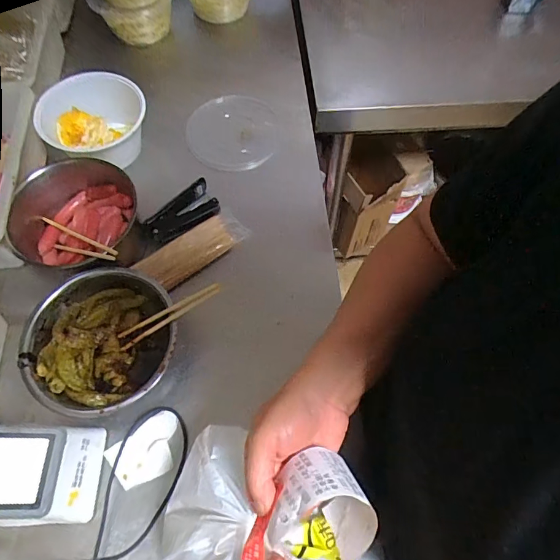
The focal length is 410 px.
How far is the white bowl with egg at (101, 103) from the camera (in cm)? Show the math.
Opposite edges: (33, 119), (144, 119)
Real size ≈ 17.9 cm
Size in the image = 144 − 33 = 111 px
Depth = focal length × real size ÷ size in the image = 410 × 17.9 ÷ 111 = 66.1 cm
